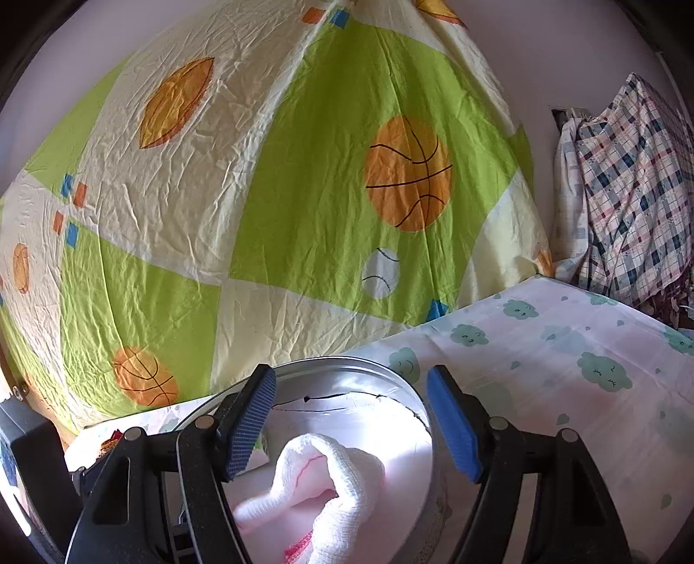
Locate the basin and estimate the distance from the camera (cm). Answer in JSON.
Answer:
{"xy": [347, 365], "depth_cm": 26.7}

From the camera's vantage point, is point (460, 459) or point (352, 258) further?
point (352, 258)

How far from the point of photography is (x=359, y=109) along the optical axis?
1.002 ft

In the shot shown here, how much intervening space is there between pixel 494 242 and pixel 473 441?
0.381 meters

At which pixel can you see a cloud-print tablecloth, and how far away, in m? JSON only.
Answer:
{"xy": [564, 347], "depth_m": 0.220}

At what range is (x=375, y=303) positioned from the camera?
0.390 meters

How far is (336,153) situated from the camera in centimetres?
32.5

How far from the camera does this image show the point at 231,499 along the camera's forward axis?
189 millimetres

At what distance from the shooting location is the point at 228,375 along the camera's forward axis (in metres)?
0.410

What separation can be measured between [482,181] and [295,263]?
0.303 meters

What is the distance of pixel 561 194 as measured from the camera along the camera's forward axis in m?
0.348

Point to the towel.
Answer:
(330,477)

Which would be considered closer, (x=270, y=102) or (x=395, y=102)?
(x=270, y=102)

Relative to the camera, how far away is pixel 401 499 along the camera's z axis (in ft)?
0.486

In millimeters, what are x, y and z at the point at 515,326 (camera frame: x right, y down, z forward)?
(216, 37, 299)

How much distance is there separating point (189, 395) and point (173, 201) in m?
0.338

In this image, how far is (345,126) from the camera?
313 millimetres

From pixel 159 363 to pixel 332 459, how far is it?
0.406 metres

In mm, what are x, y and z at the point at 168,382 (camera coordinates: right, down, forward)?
(-330, 152, 383)

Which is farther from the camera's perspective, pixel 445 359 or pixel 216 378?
pixel 216 378
